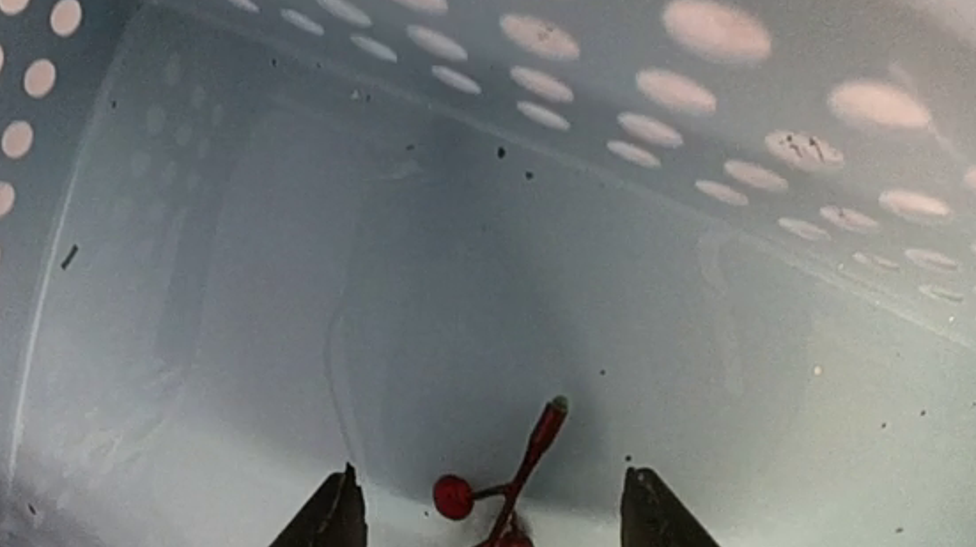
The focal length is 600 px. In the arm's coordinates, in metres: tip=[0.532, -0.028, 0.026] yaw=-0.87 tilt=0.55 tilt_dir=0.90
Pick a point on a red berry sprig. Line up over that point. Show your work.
Red berry sprig: pixel (507, 542)
Where the gripper would land: (501, 471)
Error right in the picture: about 0.001 m
Error up in the picture: about -0.016 m
Picture right, in the arm's axes = (cos(yaw), sin(yaw)) = (cos(-0.87), sin(-0.87)) = (0.645, -0.764)
Picture up, in the arm's axes = (-sin(yaw), cos(yaw)) = (0.764, 0.645)
Move = error right * picture right + error up * picture up = 0.001 * (0.645, -0.764) + (-0.016) * (0.764, 0.645) = (-0.012, -0.011) m
New position = tip + move = (0.532, -0.028) + (-0.012, -0.011) = (0.520, -0.039) m
Distance to move = sqrt((-0.012)^2 + (-0.011)^2) = 0.016 m
Already lined up (within 0.02 m)? 0.016 < 0.02, so yes
